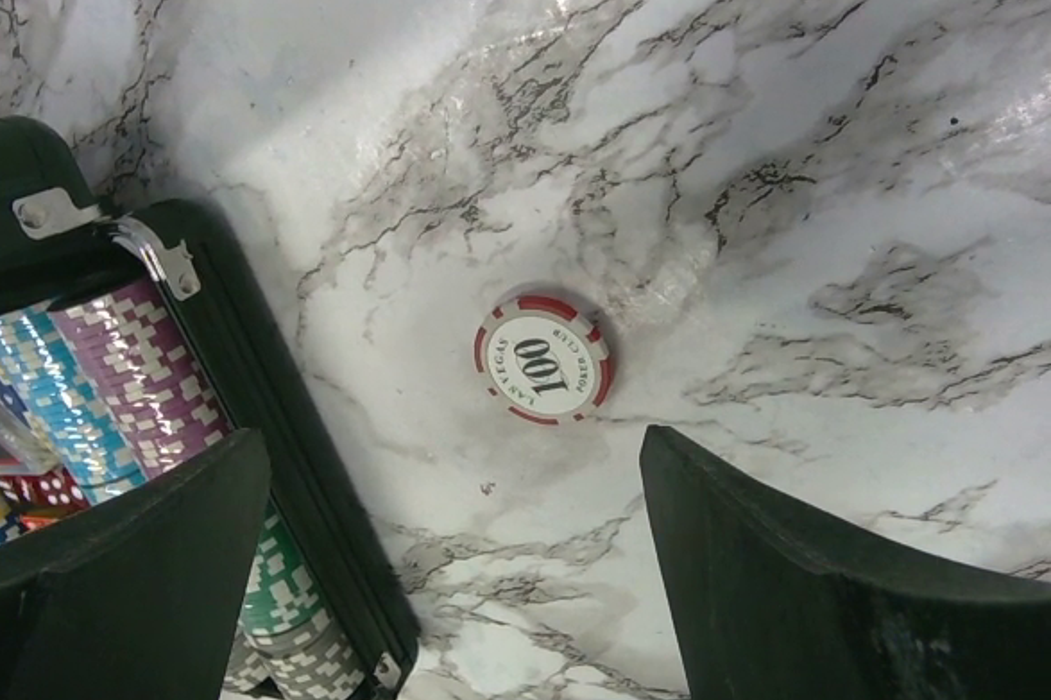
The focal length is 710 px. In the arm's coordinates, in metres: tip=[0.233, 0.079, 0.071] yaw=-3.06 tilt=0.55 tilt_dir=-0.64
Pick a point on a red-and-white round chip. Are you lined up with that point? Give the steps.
Red-and-white round chip: at (543, 360)
Spot straight below the gripper: (543, 332)
Offset right in the image ≈ 0.000 m
Offset up in the image ≈ -0.009 m
Image right, in the arm's axes = (cos(yaw), sin(yaw)) = (cos(-3.06), sin(-3.06)) = (-0.997, -0.082)
Image up, in the arm's axes = (-sin(yaw), cos(yaw)) = (0.082, -0.997)
Move = offset right × image right + offset up × image up = 0.000 × (-0.997, -0.082) + (-0.009) × (0.082, -0.997) = (-0.001, 0.009) m
New position = tip + move = (0.233, 0.079) + (-0.001, 0.009) = (0.232, 0.088) m
Distance to move = √((-0.001)² + 0.009²) = 0.009 m
Lined up (within 0.02 m)? 0.009 < 0.02, so yes
